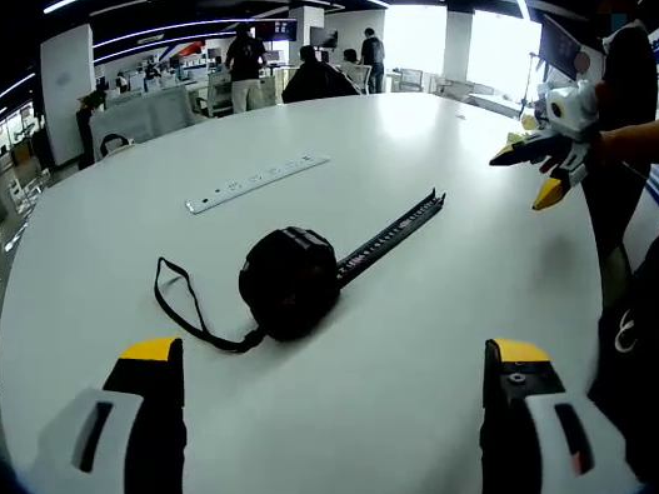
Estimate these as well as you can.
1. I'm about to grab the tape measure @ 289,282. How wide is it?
Around 8.3 cm
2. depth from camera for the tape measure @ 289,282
Around 18.6 cm
